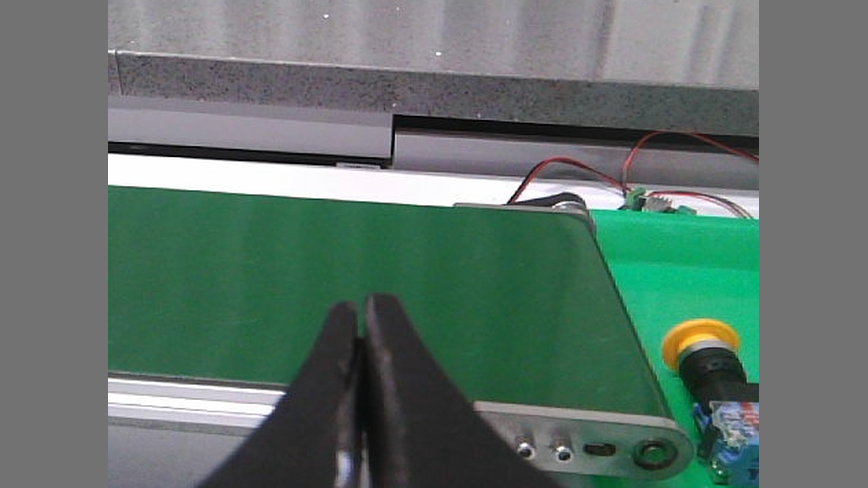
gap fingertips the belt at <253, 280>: 0.216 m
